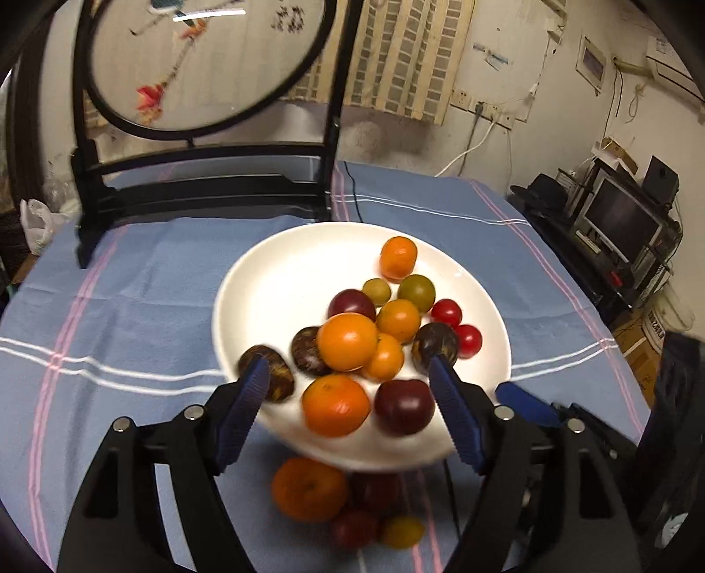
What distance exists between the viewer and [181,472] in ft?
0.156

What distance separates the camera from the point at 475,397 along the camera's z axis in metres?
0.082

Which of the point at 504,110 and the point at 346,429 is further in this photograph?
the point at 504,110

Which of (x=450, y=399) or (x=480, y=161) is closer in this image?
(x=450, y=399)

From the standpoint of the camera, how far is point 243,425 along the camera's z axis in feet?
0.274

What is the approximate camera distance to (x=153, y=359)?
0.579 ft

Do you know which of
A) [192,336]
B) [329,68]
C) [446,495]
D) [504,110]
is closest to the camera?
[446,495]

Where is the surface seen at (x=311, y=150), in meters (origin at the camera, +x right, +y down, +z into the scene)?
(-0.044, -0.165, 0.289)

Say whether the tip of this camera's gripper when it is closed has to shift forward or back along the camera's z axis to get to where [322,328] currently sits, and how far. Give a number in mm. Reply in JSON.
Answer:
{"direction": "forward", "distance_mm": 39}

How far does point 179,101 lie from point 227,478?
356 mm

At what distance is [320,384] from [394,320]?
80 millimetres

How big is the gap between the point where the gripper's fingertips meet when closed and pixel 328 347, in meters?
0.033

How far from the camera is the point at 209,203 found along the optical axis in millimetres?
299

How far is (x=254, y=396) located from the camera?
0.096m

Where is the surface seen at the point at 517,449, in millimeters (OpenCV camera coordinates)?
(48, 45, 55)

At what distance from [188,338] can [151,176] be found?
40.4 cm

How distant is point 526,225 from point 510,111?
81.1 cm

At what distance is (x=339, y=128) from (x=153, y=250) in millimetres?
261

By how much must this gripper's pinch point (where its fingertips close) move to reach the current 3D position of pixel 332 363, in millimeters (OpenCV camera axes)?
(-10, 10, 32)

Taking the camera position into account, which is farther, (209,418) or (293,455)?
(293,455)

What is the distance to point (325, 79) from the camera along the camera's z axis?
650 millimetres

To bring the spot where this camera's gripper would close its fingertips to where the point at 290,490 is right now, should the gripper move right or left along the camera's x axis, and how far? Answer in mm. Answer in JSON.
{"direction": "left", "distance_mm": 31}

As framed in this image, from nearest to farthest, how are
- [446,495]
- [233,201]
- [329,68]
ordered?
1. [446,495]
2. [233,201]
3. [329,68]

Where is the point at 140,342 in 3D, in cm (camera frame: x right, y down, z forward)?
(-18.3, 4.6, 18.3)

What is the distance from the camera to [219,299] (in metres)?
0.192

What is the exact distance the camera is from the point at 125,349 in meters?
0.172

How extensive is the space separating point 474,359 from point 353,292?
129mm
